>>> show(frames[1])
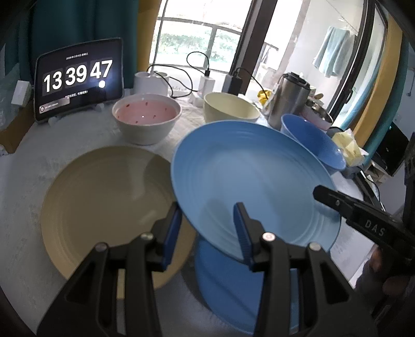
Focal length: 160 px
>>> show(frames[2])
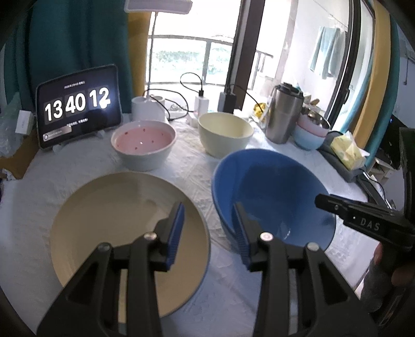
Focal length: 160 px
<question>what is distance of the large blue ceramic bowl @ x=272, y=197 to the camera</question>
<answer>0.236 m</answer>
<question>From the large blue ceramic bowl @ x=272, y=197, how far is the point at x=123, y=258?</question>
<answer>0.227 m</answer>
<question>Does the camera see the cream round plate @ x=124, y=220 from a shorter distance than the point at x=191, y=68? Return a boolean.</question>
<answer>true</answer>
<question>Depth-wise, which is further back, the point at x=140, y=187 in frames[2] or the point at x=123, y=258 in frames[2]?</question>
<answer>the point at x=140, y=187 in frames[2]</answer>
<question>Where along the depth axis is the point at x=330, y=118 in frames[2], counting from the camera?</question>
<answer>0.835 m</answer>
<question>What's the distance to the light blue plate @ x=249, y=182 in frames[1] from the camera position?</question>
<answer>0.182 m</answer>
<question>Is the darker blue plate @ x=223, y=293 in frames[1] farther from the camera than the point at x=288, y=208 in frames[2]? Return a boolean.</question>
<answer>false</answer>
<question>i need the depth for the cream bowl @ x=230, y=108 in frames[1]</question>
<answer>0.345 m</answer>
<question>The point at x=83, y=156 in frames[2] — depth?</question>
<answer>0.264 m</answer>
